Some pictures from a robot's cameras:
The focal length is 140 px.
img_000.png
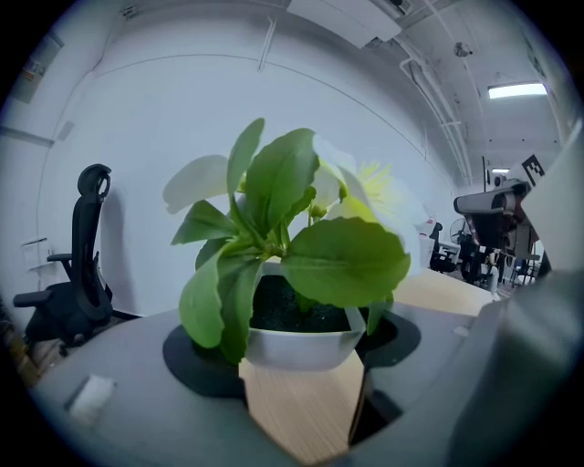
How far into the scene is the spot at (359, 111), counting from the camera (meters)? 0.952 meters
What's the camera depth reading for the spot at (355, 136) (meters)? 0.980 meters
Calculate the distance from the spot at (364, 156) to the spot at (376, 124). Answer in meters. 0.479 meters
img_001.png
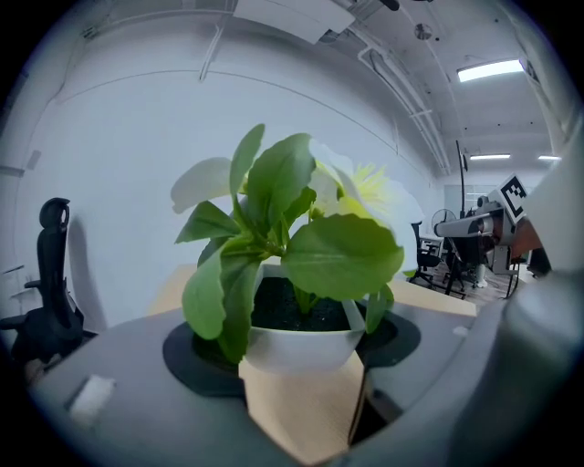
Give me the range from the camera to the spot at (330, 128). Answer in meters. 1.044 meters
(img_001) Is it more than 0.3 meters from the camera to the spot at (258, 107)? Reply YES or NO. YES
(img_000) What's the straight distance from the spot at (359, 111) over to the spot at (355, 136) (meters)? 0.312 meters
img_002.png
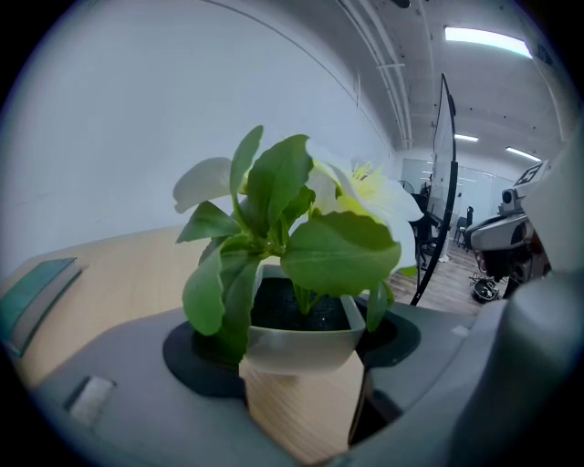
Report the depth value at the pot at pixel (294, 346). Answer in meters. 0.059 meters
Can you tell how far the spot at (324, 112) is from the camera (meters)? 0.921 meters
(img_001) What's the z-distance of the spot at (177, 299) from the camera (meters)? 0.343 meters
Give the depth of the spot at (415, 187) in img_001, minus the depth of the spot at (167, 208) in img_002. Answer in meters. 1.722 meters
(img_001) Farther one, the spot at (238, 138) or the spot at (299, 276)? The spot at (238, 138)
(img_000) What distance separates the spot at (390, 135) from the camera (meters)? 1.145 meters
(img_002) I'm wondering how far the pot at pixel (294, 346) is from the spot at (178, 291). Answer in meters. 0.207 meters
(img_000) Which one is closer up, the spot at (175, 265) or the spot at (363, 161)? The spot at (175, 265)
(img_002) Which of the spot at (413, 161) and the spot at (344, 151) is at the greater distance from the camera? The spot at (413, 161)
